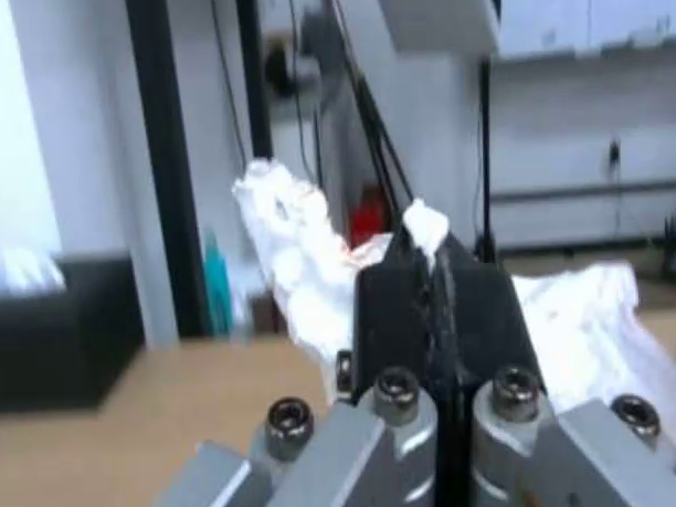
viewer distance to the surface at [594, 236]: 2781 mm
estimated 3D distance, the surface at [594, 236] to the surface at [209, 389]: 2664 mm
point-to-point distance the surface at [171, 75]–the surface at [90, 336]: 310 mm
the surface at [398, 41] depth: 1836 mm
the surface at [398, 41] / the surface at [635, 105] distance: 1480 mm
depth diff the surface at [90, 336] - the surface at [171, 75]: -181 mm
